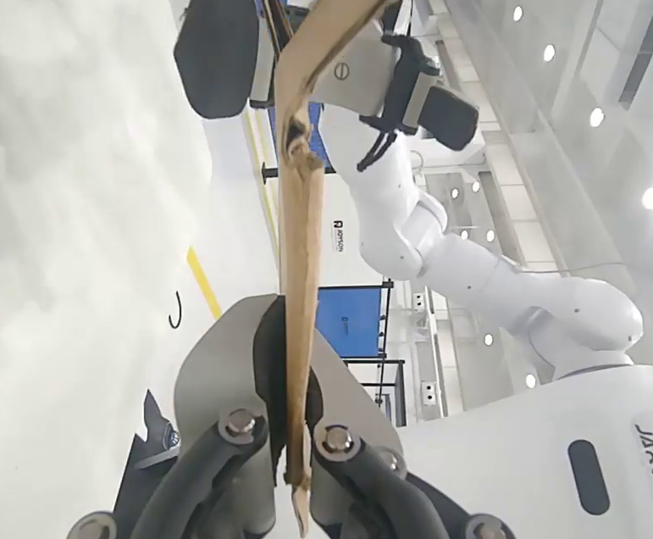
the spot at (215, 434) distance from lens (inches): 3
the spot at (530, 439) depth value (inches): 16
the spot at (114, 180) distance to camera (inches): 15
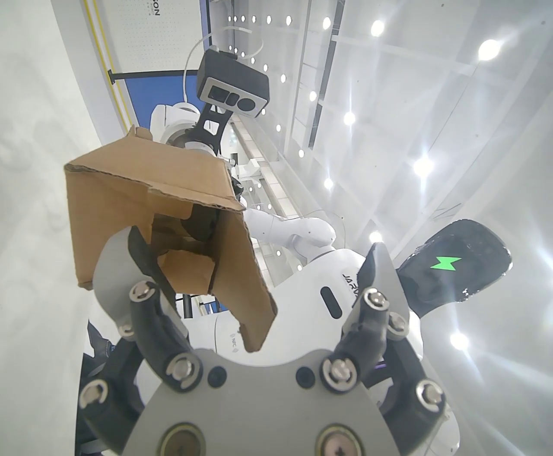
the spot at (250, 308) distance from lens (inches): 5
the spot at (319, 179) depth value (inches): 220
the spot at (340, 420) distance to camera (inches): 2
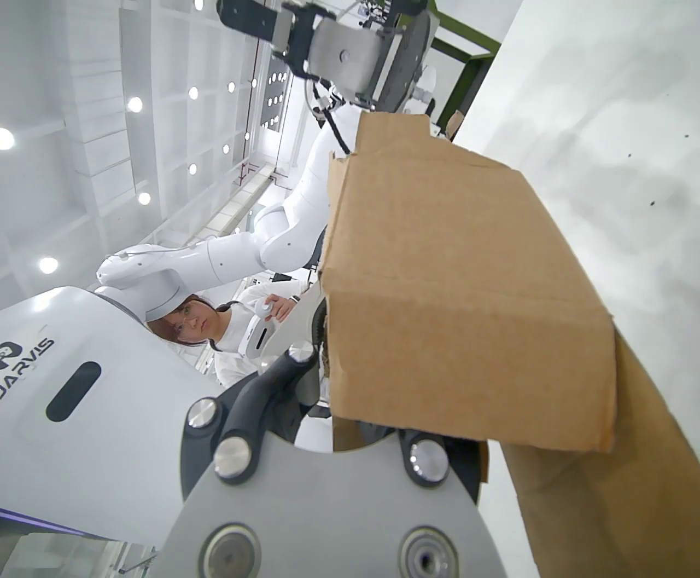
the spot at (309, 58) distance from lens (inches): 8
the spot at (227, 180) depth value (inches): 240
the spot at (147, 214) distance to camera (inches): 174
